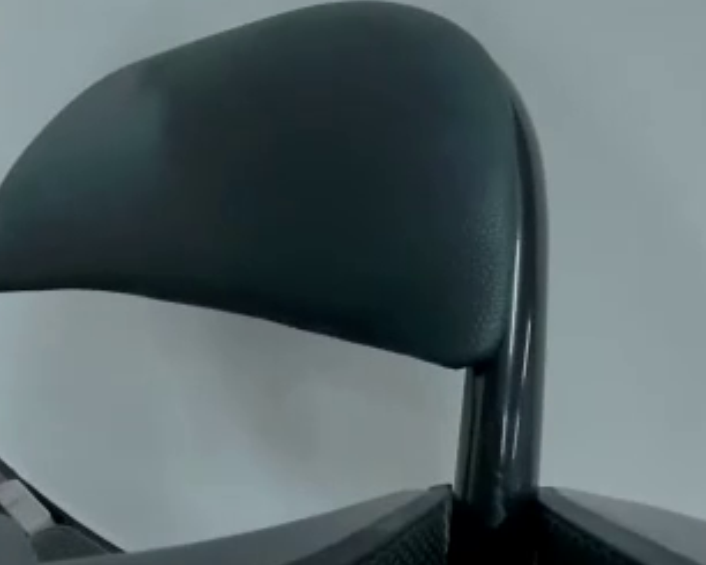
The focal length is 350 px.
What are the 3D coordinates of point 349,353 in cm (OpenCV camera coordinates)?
(-0.5, 6.6, 32.9)

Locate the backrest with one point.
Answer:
(261, 206)

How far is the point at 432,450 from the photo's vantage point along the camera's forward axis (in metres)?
0.310

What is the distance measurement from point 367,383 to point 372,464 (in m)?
0.090

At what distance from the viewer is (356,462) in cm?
34.1

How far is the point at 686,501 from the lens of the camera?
21.2cm

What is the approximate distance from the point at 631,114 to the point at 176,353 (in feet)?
1.698

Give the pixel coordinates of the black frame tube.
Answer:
[499, 413]

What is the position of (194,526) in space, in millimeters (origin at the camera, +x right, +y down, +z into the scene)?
(-246, 328, 443)

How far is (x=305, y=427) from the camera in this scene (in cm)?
35.5

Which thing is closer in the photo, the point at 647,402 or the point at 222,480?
the point at 647,402

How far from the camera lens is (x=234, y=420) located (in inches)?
15.13

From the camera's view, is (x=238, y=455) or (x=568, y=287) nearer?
(x=568, y=287)

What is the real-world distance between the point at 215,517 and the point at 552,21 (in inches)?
26.49

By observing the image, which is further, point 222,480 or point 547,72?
point 222,480

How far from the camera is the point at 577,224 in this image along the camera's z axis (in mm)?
248

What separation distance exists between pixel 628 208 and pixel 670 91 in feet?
0.400

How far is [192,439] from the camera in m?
0.410

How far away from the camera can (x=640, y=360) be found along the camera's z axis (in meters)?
0.231
